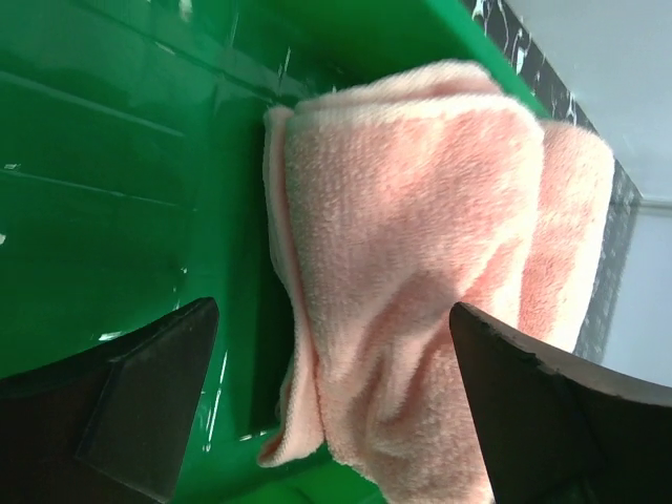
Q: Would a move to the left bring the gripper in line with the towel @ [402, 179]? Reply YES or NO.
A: NO.
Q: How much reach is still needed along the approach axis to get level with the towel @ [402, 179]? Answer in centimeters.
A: About 2.5 centimeters.
